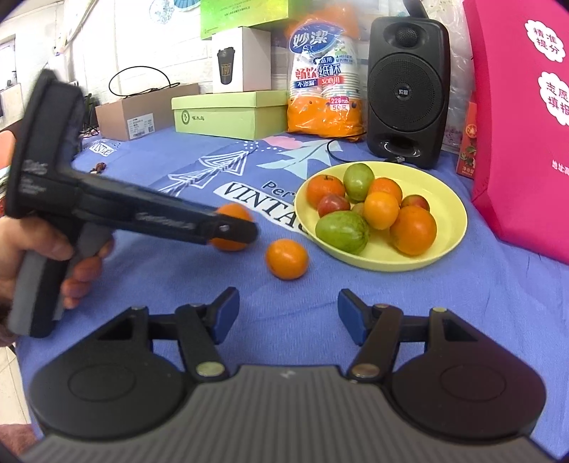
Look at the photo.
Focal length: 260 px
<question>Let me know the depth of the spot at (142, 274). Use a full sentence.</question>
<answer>The spot at (142, 274) appears at a camera distance of 21.1 cm.</answer>
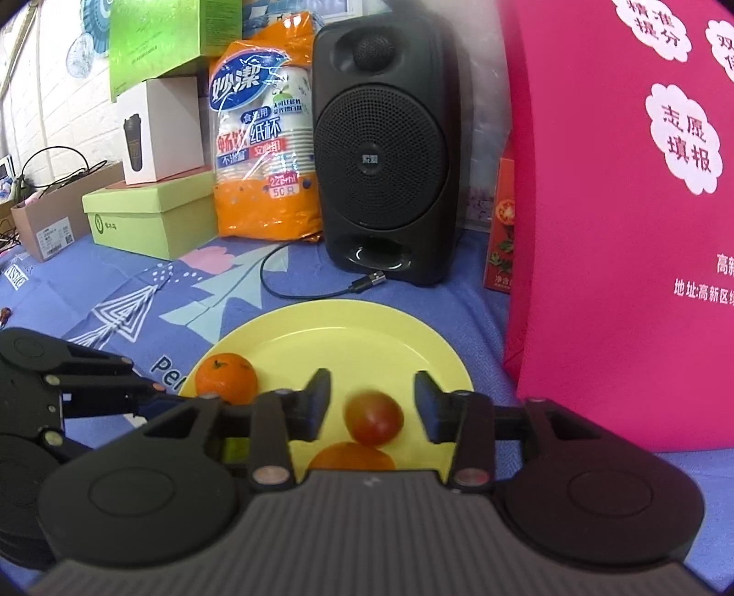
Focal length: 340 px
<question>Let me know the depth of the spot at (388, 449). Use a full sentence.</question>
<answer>The spot at (388, 449) appears at a camera distance of 17.3 cm.</answer>
